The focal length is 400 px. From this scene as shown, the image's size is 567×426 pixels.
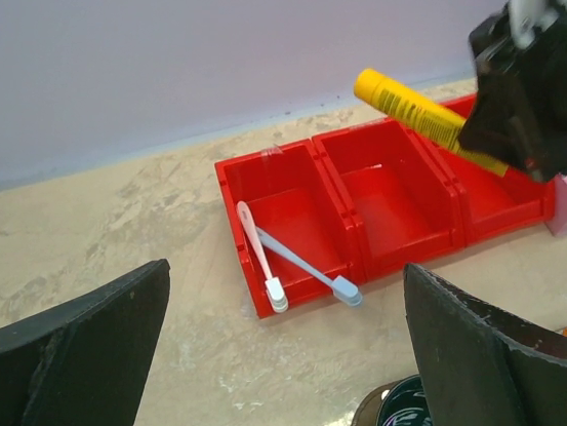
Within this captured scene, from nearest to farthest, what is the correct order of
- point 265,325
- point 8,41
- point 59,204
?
point 265,325 → point 8,41 → point 59,204

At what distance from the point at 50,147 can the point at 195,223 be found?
0.261 m

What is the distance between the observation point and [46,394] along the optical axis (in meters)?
0.080

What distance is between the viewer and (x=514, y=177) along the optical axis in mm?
483

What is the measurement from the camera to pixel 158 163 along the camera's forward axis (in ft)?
1.947

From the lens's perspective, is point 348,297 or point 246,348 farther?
point 246,348

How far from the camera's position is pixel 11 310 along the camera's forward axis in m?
0.475

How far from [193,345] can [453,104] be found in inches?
16.91

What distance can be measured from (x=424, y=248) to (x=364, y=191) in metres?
0.126

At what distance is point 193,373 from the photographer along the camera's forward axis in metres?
0.414

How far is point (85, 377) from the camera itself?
0.308 ft

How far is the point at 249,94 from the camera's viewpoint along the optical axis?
0.613 m

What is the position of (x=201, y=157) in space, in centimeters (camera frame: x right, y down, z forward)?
(-12.0, -8.1, 59.3)

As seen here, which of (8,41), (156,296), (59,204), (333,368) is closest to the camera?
(156,296)

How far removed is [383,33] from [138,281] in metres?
0.582

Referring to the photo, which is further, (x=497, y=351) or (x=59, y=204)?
(x=59, y=204)

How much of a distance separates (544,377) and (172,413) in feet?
1.318

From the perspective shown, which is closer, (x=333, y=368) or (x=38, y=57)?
(x=333, y=368)

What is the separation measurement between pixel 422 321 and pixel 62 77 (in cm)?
56.2

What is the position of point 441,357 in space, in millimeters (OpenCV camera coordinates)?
(43, 39, 106)

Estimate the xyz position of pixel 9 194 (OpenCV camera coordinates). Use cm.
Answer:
(-38.7, -2.6, 58.4)

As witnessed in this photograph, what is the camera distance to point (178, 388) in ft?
1.334

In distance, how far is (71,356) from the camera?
0.289ft
